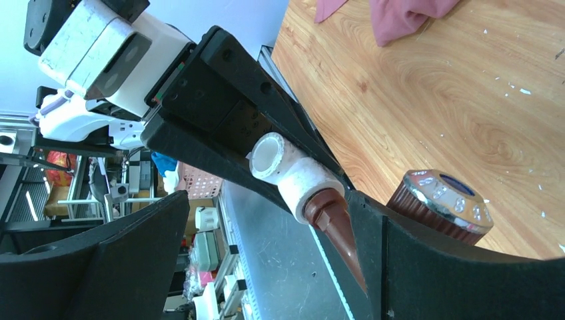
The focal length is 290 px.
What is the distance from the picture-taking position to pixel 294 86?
1.957 feet

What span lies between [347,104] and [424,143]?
0.150 metres

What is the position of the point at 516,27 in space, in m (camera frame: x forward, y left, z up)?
(0.243, -0.202, 0.112)

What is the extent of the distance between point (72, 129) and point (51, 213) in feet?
15.470

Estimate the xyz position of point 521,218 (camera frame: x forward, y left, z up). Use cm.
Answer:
(23.4, -19.9, -4.9)

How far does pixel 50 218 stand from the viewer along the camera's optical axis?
4.039 metres

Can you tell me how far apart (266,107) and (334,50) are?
0.335 m

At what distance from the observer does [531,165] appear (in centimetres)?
22.9

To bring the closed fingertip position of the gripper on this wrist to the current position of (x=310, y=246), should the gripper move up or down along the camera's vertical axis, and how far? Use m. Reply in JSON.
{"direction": "down", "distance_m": 0.138}

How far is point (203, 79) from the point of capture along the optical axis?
18.1 cm

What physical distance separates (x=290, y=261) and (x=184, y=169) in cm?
49.0

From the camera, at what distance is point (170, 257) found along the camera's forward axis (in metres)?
0.124

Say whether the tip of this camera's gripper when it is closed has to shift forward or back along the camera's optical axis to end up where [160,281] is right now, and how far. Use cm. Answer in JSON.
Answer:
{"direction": "back", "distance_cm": 3.4}

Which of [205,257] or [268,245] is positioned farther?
[205,257]

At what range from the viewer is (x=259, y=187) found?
0.659ft

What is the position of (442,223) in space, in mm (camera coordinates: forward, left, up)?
(99, -56, -22)

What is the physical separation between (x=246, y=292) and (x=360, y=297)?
474 mm

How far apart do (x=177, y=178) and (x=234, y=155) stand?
76.4cm

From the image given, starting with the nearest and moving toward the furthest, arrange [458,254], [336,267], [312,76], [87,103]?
[458,254]
[87,103]
[336,267]
[312,76]

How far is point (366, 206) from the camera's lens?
121 mm

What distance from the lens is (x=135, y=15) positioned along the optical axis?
0.136m

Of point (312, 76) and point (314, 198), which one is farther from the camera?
point (312, 76)

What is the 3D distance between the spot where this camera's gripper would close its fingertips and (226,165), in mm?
57

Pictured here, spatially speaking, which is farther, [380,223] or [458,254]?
[380,223]

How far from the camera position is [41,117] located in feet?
1.323

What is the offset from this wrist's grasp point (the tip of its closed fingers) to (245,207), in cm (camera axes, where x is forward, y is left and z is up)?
(67.6, 9.3, -12.2)

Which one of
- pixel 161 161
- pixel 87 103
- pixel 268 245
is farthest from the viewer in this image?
pixel 161 161
